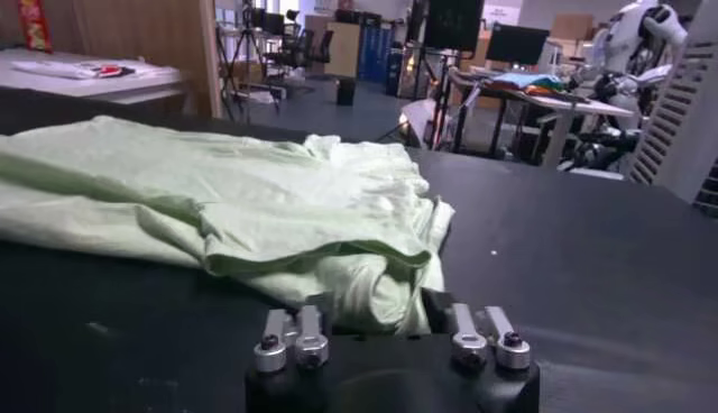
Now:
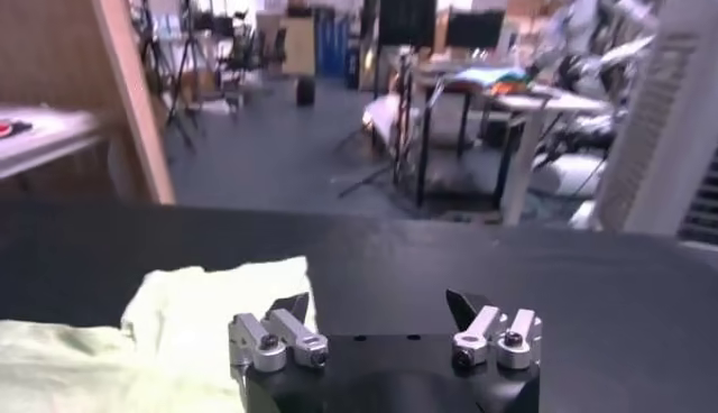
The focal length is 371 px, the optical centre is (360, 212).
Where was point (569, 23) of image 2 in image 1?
[610, 41]
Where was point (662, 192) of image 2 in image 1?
[672, 183]
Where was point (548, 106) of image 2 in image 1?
[578, 106]
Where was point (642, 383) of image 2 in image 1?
[603, 239]
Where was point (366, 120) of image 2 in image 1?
[402, 120]
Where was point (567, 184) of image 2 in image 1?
hidden
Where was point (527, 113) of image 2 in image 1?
[558, 112]
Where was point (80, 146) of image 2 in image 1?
[166, 95]
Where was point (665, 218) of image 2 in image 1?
hidden
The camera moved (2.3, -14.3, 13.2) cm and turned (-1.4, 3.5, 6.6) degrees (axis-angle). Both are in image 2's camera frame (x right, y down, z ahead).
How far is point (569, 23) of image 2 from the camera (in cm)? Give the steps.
Match in image 1: (610, 41)
Lens distortion: small
Without the rotation = (610, 41) rotated by (1.4, -3.5, -6.6) degrees = (560, 11)
Parallax in y = 11 - 23 = -12 px
Pixels from centre = 11 - 212 = -201 px
Depth = (focal length · move down - pixels from centre · move ahead) / parallax = (371 · (-14.3) - (-201) · 13.2) / (-12) = (-5305.3 - (-2653.2)) / (-12) = -2652.1 / (-12) = 221.0 cm
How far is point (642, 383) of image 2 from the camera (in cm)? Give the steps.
Match in image 1: (603, 239)
Lens distortion: small
Without the rotation = (603, 239) rotated by (1.4, -3.5, -6.6) degrees = (573, 203)
Parallax in y = 203 - 383 = -180 px
Pixels from centre = 203 - 212 = -9 px
Depth = (focal length · move down - pixels from centre · move ahead) / parallax = (371 · (-14.3) - (-9) · 13.2) / (-180) = (-5305.3 - (-118.8)) / (-180) = -5186.5 / (-180) = 28.8 cm
